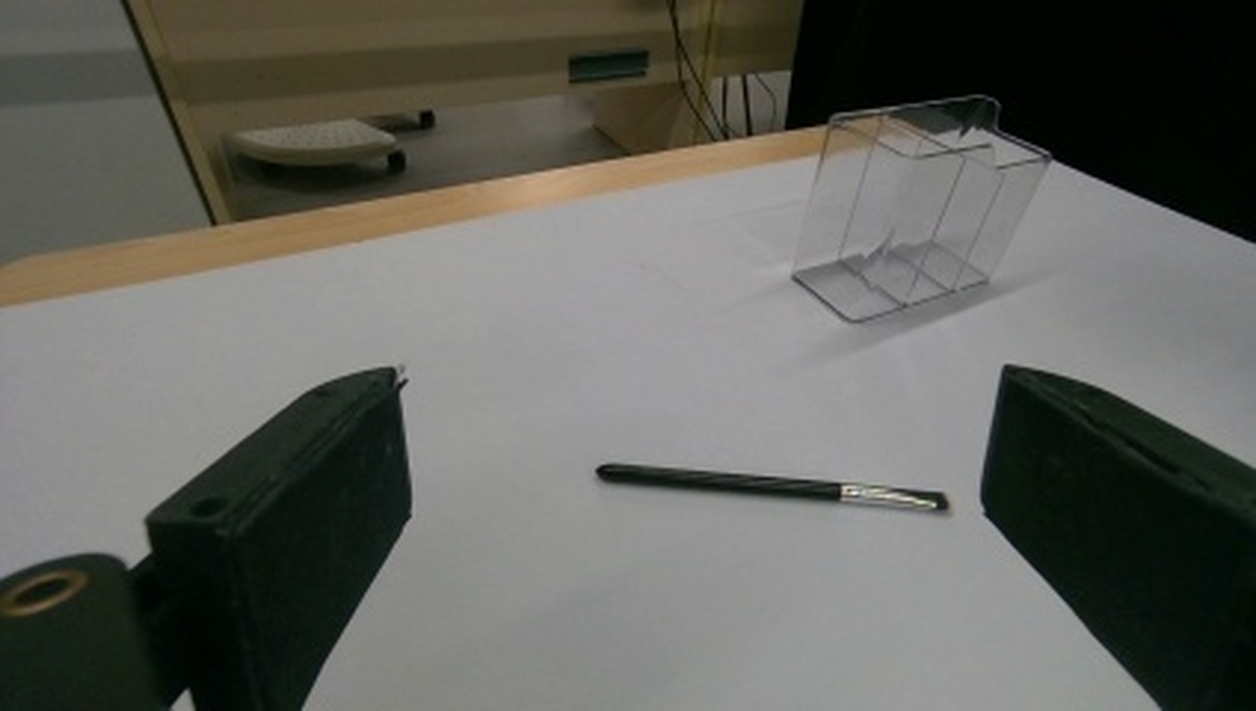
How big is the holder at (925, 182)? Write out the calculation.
Real size ~ 13.2 cm
Edge pixels: (895, 310), (951, 98)
Size in the image = sqrt((951 - 895)**2 + (310 - 98)**2) = 219 px
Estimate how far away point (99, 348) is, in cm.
31.3
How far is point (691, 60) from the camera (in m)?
1.57
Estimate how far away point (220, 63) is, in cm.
115.9
